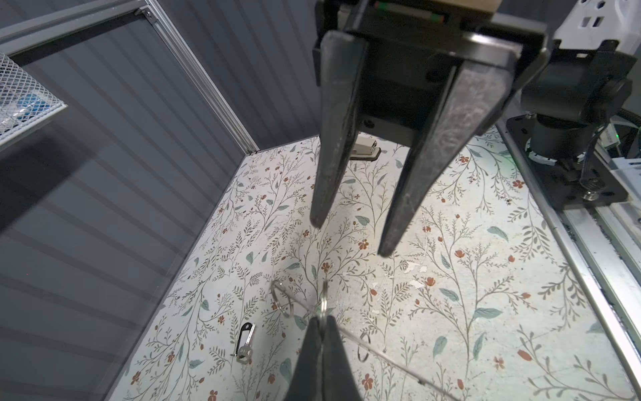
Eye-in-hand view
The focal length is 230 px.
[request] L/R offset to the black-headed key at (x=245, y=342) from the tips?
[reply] 119 mm to the left.
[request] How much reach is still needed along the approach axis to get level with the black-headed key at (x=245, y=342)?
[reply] 169 mm.
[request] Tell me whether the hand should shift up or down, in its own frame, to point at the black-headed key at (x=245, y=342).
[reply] Down.
